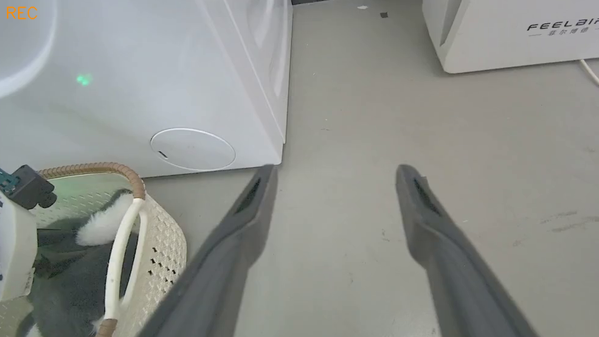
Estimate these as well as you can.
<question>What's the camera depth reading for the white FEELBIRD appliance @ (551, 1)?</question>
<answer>38.9 cm.</answer>
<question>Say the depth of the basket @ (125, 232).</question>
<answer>30.0 cm.</answer>
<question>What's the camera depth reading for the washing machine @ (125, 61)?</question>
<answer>31.1 cm.</answer>
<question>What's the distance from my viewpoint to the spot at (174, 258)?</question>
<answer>40.4 cm.</answer>
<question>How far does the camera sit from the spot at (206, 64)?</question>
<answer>31.2 cm.</answer>
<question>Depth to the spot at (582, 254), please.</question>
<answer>34.8 cm.</answer>
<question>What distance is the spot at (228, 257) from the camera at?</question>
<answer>7.8 cm.</answer>
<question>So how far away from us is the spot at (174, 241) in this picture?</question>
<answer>40.8 cm.</answer>
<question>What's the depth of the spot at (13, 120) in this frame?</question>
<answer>39.1 cm.</answer>
